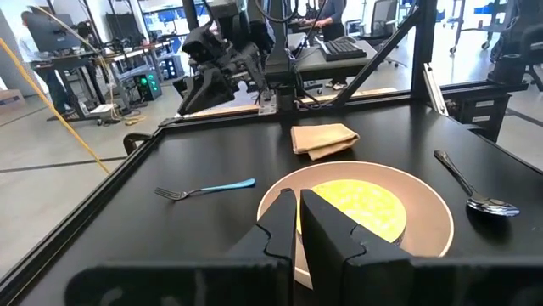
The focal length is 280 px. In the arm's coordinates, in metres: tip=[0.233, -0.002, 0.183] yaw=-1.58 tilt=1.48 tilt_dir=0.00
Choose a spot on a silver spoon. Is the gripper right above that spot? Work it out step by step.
Silver spoon: pixel (493, 206)
Spot straight below the gripper: below the picture
Offset right in the picture ≈ 0.240 m
Offset up in the picture ≈ 0.186 m
Picture right, in the arm's axes = (cos(yaw), sin(yaw)) = (cos(-1.58), sin(-1.58)) = (-0.009, -1.000)
Picture up, in the arm's axes = (-sin(yaw), cos(yaw)) = (1.000, -0.009)
Move = offset right × picture right + offset up × picture up = 0.240 × (-0.009, -1.000) + 0.186 × (1.000, -0.009) = (0.184, -0.242) m
New position = tip + move = (0.233, -0.002) + (0.184, -0.242) = (0.417, -0.244) m
Distance to move = √(0.184² + (-0.242)²) = 0.304 m
Lined up (within 0.02 m)? 0.304 ≥ 0.02, so no
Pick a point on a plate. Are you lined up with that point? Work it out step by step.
Plate: pixel (427, 240)
Spot straight below the gripper: below the picture
Offset right in the picture ≈ 0.131 m
Offset up in the picture ≈ 0.129 m
Picture right, in the arm's axes = (cos(yaw), sin(yaw)) = (cos(-1.58), sin(-1.58)) = (-0.009, -1.000)
Picture up, in the arm's axes = (-sin(yaw), cos(yaw)) = (1.000, -0.009)
Move = offset right × picture right + offset up × picture up = 0.131 × (-0.009, -1.000) + 0.129 × (1.000, -0.009) = (0.128, -0.132) m
New position = tip + move = (0.233, -0.002) + (0.128, -0.132) = (0.361, -0.134) m
Distance to move = √(0.128² + (-0.132)²) = 0.184 m
Lined up (within 0.02 m)? 0.184 ≥ 0.02, so no
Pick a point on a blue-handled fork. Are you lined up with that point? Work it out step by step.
Blue-handled fork: pixel (174, 195)
Spot straight below the gripper: below the picture
Offset right in the picture ≈ -0.215 m
Offset up in the picture ≈ 0.323 m
Picture right, in the arm's axes = (cos(yaw), sin(yaw)) = (cos(-1.58), sin(-1.58)) = (-0.009, -1.000)
Picture up, in the arm's axes = (-sin(yaw), cos(yaw)) = (1.000, -0.009)
Move = offset right × picture right + offset up × picture up = -0.215 × (-0.009, -1.000) + 0.323 × (1.000, -0.009) = (0.325, 0.212) m
New position = tip + move = (0.233, -0.002) + (0.325, 0.212) = (0.558, 0.210) m
Distance to move = √(0.325² + 0.212²) = 0.388 m
Lined up (within 0.02 m)? 0.388 ≥ 0.02, so no
